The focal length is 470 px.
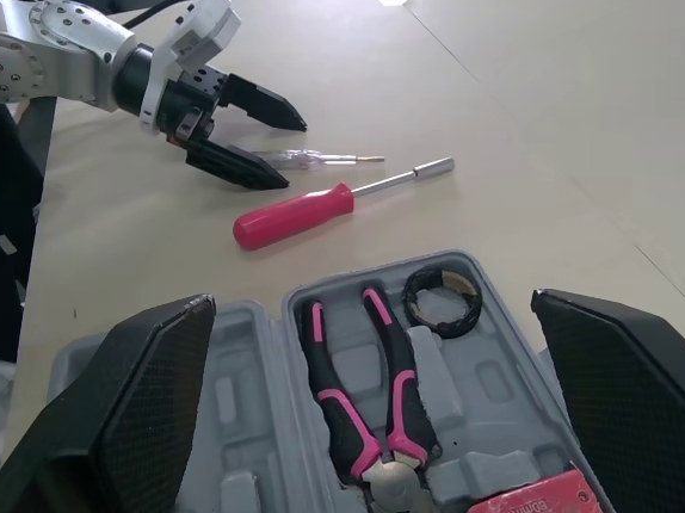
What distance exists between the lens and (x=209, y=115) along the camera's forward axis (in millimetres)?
346

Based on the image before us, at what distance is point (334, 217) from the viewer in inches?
13.53

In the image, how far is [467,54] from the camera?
1.599ft

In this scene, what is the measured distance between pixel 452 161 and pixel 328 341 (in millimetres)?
185

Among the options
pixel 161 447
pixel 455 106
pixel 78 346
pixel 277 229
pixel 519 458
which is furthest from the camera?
pixel 455 106

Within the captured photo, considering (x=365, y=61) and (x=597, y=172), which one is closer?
(x=597, y=172)

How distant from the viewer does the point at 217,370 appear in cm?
25.5

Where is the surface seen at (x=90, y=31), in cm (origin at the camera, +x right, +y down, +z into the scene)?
(-17.8, -15.8, 32.9)

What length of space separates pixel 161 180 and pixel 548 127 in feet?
1.059

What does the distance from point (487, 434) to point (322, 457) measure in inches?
3.12

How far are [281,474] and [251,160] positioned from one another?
22.0cm

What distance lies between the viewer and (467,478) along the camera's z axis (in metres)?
0.212

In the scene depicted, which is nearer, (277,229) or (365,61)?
(277,229)

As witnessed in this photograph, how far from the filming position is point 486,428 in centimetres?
22.8

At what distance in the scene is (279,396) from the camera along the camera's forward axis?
238 mm

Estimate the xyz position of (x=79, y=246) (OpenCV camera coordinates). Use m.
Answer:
(-0.195, -0.007, 0.343)

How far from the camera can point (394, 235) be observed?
329mm

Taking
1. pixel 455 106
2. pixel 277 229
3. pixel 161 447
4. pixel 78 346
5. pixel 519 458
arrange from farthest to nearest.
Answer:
1. pixel 455 106
2. pixel 277 229
3. pixel 78 346
4. pixel 519 458
5. pixel 161 447

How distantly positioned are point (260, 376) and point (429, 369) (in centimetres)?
8.9

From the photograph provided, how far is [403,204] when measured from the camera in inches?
13.74

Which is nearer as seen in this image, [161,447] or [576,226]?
[161,447]

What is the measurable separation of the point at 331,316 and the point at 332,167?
0.151 m

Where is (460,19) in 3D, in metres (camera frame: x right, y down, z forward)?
(0.131, -0.265, 0.538)
